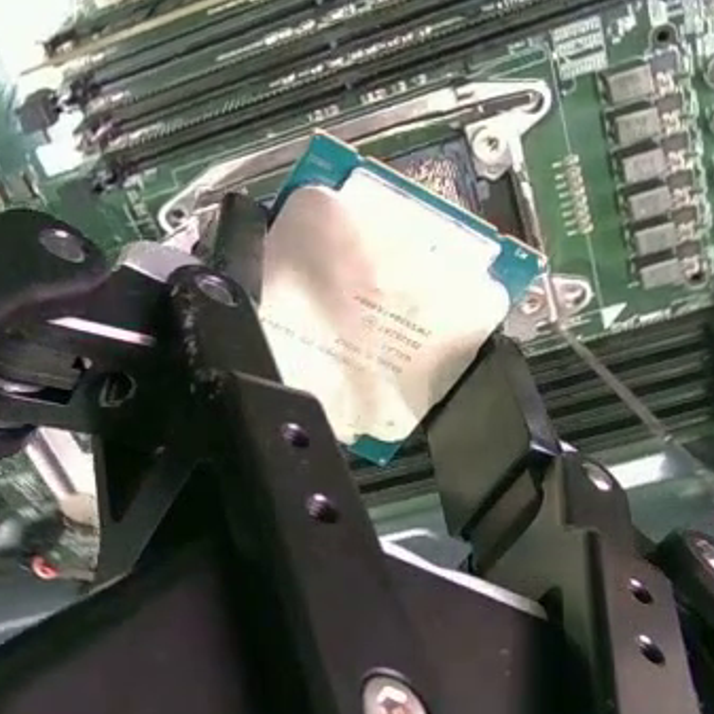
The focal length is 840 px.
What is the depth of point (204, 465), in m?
0.088
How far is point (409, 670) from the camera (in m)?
0.066
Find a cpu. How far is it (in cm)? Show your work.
Pixel: (384, 325)
Opposite edges: (266, 248), (468, 364)
Size in pixels = √((468 − 266)² + (364 − 248)²) = 233 px
Actual size ≈ 4.1 cm
Depth = focal length × actual size ÷ size in pixels = 840 × 4.1 ÷ 233 = 14.8 cm
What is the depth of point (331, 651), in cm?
6.4
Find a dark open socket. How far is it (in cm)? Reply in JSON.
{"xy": [448, 166], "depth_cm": 20.9}
